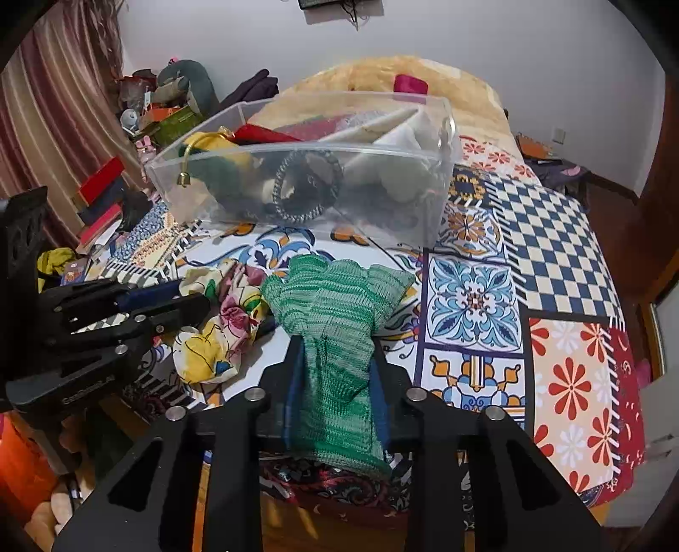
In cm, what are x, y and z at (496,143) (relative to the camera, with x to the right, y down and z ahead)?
(34.3, -28.8, 41.2)

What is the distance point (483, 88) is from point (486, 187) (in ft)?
1.879

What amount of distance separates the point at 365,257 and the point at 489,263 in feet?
0.298

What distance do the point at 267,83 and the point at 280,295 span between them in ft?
3.232

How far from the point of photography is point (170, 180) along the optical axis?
0.191 meters

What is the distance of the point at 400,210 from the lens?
15.8cm

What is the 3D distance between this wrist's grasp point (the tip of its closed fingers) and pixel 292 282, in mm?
43

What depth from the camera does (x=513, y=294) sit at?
0.145 metres

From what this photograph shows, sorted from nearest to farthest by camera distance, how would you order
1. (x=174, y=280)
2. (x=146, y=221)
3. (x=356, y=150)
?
1. (x=356, y=150)
2. (x=174, y=280)
3. (x=146, y=221)

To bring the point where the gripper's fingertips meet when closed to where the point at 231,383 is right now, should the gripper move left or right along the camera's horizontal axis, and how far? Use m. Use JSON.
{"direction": "left", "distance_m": 0.059}

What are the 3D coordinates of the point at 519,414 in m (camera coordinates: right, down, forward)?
(0.101, 0.072, 0.101)

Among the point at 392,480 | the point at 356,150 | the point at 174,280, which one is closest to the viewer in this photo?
the point at 392,480

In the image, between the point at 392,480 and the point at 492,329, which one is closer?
the point at 392,480

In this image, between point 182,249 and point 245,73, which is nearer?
point 182,249

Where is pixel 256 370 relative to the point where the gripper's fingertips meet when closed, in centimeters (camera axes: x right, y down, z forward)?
(-4.4, 1.3, 0.9)

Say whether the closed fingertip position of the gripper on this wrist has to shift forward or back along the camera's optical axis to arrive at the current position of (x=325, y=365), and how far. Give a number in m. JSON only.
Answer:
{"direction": "back", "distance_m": 0.024}

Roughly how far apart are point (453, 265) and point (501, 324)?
0.052 metres

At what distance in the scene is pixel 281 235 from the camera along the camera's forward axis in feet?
0.671

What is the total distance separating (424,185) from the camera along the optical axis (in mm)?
136

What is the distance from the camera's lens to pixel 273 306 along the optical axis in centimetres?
13.8

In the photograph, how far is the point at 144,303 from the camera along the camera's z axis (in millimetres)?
144

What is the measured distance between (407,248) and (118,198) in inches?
51.80

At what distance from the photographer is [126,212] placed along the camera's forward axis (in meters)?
0.615

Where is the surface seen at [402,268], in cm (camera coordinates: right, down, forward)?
(4.6, -0.9, 16.8)

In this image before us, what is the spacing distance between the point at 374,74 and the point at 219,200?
0.587m

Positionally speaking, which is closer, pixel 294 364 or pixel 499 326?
pixel 294 364

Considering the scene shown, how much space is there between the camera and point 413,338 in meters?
0.138
